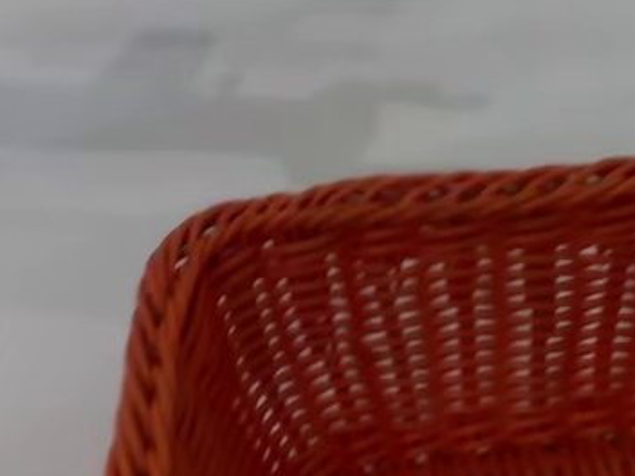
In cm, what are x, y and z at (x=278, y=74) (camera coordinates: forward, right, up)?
(65.0, -2.3, 9.8)

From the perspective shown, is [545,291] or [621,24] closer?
[545,291]

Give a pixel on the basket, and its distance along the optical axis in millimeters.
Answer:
[513, 415], 394 millimeters

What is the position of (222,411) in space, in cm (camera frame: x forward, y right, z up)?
(34.7, -3.0, -5.4)

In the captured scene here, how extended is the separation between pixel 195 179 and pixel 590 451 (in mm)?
262

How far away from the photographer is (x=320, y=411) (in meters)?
0.388

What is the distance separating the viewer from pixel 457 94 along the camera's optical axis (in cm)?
60.1

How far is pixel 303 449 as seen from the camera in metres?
0.394

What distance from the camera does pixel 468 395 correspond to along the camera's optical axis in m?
0.390

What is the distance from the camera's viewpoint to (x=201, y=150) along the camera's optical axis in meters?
0.595

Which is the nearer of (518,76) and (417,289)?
(417,289)

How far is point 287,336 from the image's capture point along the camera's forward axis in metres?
0.366

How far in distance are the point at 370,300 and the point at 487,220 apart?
48 millimetres

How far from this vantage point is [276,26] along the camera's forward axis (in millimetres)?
700

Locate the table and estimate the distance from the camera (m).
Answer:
(9, 183), 0.596 m

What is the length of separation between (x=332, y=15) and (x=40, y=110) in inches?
7.69

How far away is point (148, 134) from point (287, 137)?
8.3 cm

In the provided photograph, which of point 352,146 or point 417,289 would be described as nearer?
point 417,289

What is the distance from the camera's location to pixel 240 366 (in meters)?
0.365
